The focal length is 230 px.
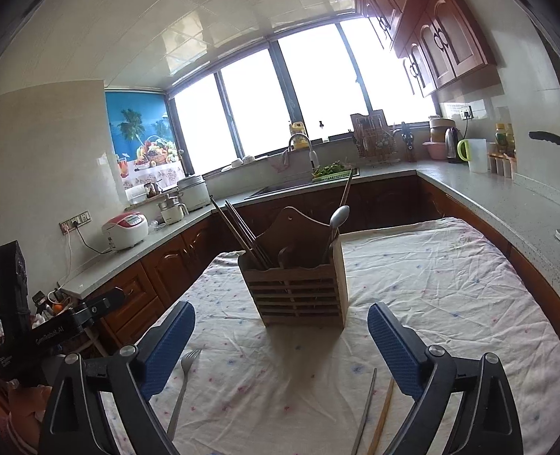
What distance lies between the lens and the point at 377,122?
55.93 inches

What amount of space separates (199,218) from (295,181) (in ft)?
2.76

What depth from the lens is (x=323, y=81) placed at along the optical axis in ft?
5.68

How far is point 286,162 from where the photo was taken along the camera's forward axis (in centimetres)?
189.2

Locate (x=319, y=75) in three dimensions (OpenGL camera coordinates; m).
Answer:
(0.357, 1.406, -1.722)

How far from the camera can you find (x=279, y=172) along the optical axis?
6.417 feet

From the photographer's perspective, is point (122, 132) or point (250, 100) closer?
point (122, 132)

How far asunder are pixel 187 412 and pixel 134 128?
2340mm

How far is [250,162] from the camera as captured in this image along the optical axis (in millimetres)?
2052

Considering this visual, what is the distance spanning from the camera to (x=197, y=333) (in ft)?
1.28

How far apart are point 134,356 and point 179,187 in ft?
6.75

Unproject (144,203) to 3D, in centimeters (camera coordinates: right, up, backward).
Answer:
(-114.1, 21.9, -166.8)

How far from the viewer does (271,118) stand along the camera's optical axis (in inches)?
79.53

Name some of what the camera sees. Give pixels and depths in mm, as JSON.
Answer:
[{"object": "spoon", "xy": [336, 221], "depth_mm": 305}]

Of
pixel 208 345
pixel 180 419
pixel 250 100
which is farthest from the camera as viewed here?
pixel 250 100

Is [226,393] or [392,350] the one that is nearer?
[392,350]

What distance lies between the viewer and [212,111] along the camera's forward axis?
214.7 cm

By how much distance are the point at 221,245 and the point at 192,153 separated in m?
1.34
